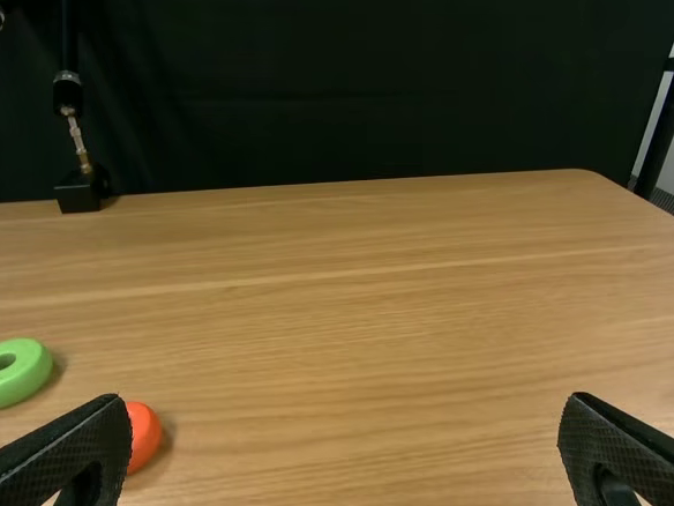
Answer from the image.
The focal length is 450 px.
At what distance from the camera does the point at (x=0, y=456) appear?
67 mm.
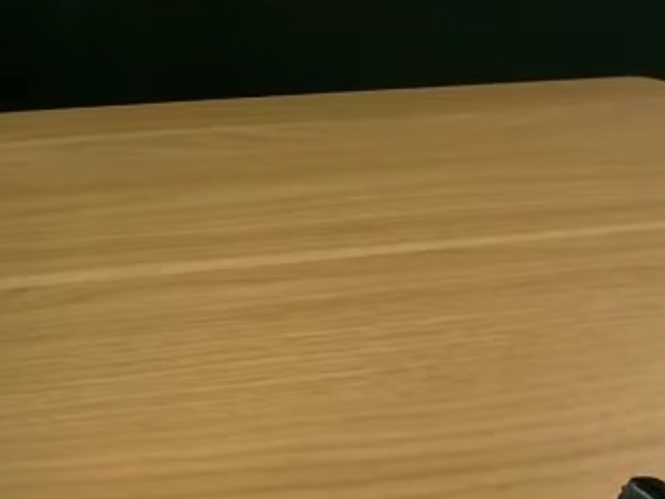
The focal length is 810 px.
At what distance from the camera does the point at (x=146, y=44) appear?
684 mm.
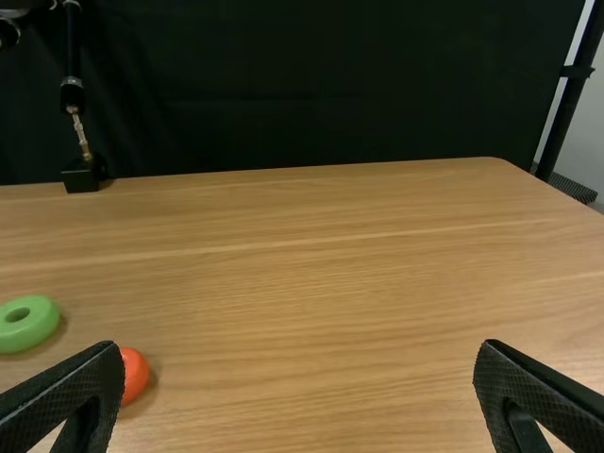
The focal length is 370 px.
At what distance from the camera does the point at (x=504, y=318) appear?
316 mm.
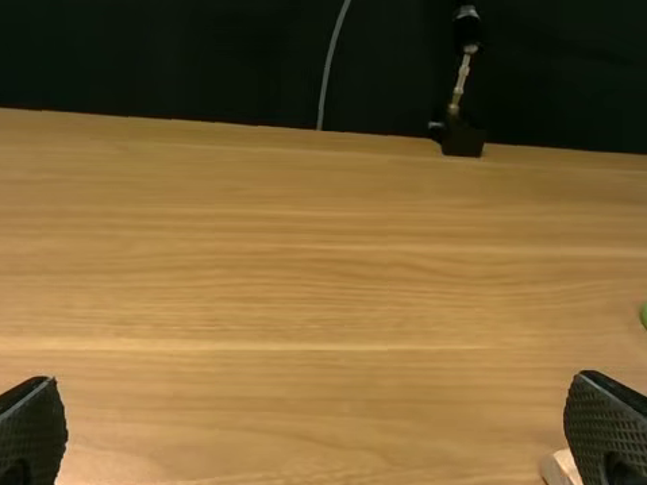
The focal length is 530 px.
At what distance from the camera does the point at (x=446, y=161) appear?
587 mm.
